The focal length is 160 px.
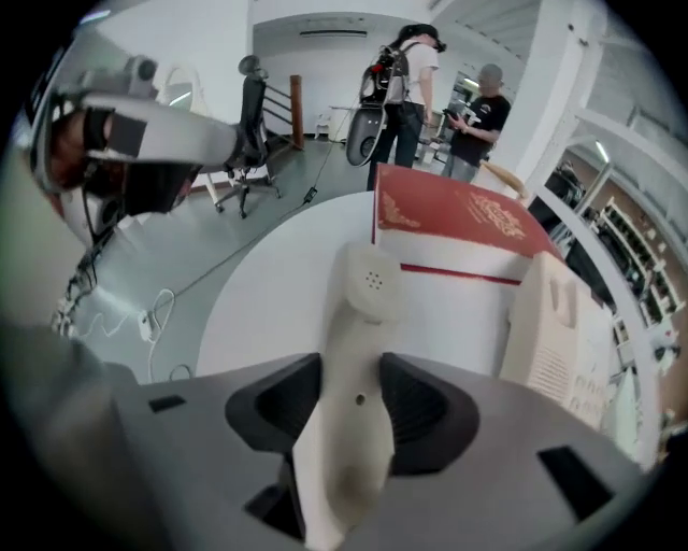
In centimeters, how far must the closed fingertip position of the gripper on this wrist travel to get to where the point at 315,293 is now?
5.8

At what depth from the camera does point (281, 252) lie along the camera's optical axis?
0.171m

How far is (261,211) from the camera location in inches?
51.45

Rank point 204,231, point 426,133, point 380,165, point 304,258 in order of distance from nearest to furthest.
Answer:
point 304,258 < point 380,165 < point 204,231 < point 426,133

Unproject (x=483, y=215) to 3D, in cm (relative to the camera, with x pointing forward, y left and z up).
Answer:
(15.3, -15.6, 6.8)

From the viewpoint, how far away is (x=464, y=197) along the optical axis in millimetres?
180

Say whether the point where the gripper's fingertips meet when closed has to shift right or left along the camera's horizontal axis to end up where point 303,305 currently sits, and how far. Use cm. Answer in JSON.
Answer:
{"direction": "left", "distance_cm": 3.4}

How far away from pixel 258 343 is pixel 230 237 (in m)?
1.369

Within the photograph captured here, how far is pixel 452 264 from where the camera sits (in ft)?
0.485

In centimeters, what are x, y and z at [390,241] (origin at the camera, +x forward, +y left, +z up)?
(13.5, -3.4, 2.7)

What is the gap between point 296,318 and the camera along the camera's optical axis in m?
0.131

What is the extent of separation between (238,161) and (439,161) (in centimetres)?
490.6

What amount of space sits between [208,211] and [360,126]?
1647 mm

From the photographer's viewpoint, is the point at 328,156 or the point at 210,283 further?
the point at 328,156

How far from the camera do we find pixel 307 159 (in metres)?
2.161

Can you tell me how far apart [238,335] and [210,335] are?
0.103 ft

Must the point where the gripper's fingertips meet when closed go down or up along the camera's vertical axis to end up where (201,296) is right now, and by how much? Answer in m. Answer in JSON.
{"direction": "down", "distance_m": 0.093}

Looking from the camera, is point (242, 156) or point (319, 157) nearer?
point (242, 156)

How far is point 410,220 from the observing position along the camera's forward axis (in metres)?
0.126

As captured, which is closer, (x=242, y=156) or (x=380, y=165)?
(x=380, y=165)

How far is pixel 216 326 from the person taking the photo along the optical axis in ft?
0.393

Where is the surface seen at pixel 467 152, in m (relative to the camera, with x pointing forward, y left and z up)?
(0.965, -0.953, 0.995)

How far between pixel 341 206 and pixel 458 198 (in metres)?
0.160

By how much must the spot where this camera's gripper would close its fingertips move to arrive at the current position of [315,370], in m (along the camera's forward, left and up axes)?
(-0.009, 0.017, -0.012)

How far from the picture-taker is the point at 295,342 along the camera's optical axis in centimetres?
11.9

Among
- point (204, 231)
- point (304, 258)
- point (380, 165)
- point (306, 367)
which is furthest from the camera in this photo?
point (204, 231)

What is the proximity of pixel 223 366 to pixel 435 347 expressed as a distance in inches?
6.94
